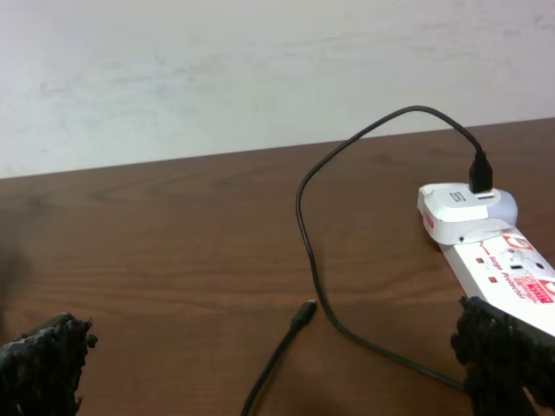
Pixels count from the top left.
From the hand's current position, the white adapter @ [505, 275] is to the right.
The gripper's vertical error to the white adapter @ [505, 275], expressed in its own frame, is 9.3 cm down.
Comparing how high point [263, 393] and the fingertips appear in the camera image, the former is lower.
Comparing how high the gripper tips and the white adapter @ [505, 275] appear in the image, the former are lower.
